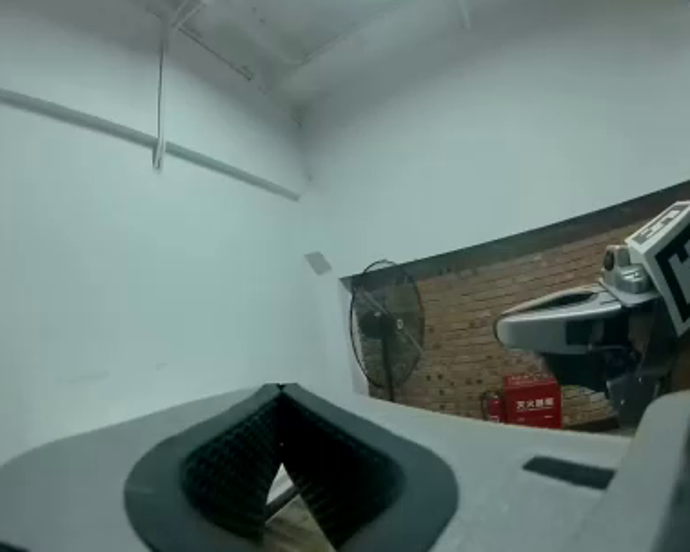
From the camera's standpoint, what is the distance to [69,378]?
0.639 metres

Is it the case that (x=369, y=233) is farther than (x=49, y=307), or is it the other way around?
(x=369, y=233)

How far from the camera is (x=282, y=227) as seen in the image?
6.555 feet

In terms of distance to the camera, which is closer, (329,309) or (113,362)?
(113,362)

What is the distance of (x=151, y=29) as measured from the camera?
1.024 meters

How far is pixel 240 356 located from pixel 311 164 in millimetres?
1791

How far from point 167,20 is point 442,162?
2183mm

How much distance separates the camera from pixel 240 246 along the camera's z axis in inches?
61.70

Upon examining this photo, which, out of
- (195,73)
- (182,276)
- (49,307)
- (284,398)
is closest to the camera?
(284,398)

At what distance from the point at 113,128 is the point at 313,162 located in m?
1.729

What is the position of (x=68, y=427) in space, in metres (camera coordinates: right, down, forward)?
(-0.922, 0.581, 0.592)

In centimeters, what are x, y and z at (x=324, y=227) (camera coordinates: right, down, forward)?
(-16.8, -40.4, 227.7)

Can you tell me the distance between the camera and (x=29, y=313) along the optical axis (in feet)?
1.786

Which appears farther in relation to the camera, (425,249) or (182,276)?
(425,249)

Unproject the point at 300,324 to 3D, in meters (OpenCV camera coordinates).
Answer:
(-0.316, 0.355, 1.977)

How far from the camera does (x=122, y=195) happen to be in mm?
921

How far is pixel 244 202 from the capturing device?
166.3cm

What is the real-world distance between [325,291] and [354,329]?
0.415 meters

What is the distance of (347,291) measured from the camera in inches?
93.34

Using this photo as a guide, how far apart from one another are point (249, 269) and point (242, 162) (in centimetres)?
72.5

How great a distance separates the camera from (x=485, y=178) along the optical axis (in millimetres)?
1815

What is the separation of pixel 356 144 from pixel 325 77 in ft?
2.400

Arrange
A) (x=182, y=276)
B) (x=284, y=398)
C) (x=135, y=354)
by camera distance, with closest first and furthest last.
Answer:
1. (x=284, y=398)
2. (x=135, y=354)
3. (x=182, y=276)
